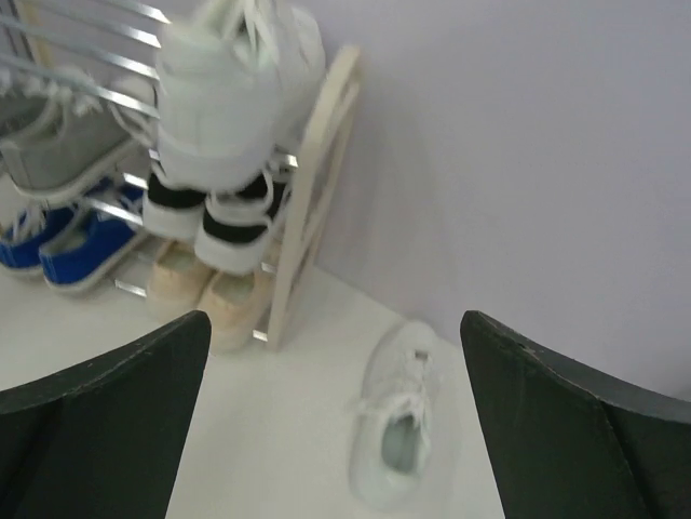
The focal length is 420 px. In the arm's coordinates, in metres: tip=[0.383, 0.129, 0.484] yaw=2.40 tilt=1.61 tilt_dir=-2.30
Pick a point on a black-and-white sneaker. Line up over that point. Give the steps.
Black-and-white sneaker: pixel (243, 221)
Spot straight below the gripper: below the picture
Error right in the picture ≈ -0.057 m
Error up in the picture ≈ 0.243 m
Picture right, in the arm's axes = (cos(yaw), sin(yaw)) = (cos(2.40), sin(2.40)) = (-0.737, 0.675)
Picture up, in the arm's axes = (-sin(yaw), cos(yaw)) = (-0.675, -0.737)
Move = error right · picture right + error up · picture up = -0.057 · (-0.737, 0.675) + 0.243 · (-0.675, -0.737) = (-0.122, -0.218) m
Target = tip + move = (0.383, 0.129) + (-0.122, -0.218) = (0.261, -0.089) m
Distance to move = √((-0.122)² + (-0.218)²) = 0.250 m
Lined up to begin with (within 0.02 m)? 0.250 ≥ 0.02, so no
